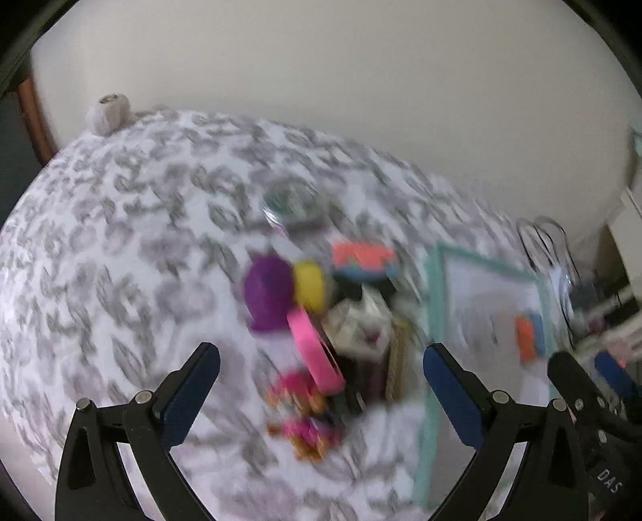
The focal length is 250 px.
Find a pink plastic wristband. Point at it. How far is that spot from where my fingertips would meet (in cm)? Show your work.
Where the fingertips would meet: pixel (319, 339), depth ≈ 13.1 cm
Pink plastic wristband: pixel (319, 360), depth ≈ 16.1 cm
Forward = object depth - fingertip depth = 16.1 - 13.1 = 3.0 cm
Right of the fingertips ≈ 0.0 cm
Down from the fingertips ≈ 2.3 cm
Straight-line distance = sqrt(forward^2 + right^2 + down^2) = sqrt(3.0^2 + 0.0^2 + 2.3^2) = 3.8 cm
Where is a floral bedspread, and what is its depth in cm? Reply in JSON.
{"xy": [128, 248], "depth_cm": 22.8}
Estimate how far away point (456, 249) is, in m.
0.266
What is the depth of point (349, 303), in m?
0.190
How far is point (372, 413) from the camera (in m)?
0.196
